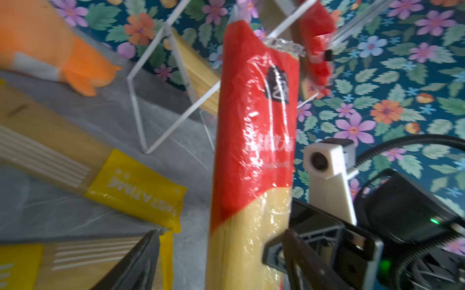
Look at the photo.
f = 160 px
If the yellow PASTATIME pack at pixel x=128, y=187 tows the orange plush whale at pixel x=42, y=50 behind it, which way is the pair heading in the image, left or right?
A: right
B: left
A: right
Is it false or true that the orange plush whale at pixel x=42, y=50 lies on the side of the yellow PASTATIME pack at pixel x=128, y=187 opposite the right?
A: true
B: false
A: true
